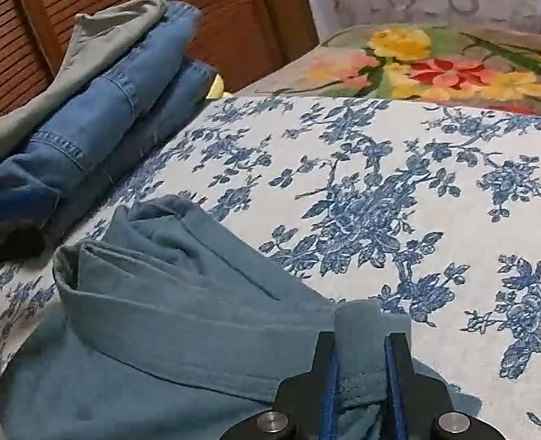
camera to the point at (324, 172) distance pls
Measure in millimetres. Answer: It's roughly 276 millimetres from the lens.
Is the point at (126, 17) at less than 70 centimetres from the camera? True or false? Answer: true
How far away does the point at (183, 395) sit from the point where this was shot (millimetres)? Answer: About 159 millimetres.
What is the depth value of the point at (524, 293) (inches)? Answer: Its depth is about 6.1 inches.
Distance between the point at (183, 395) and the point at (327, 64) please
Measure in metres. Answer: approx 1.071 metres
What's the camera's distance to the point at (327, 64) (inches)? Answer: Approximately 42.7 inches.
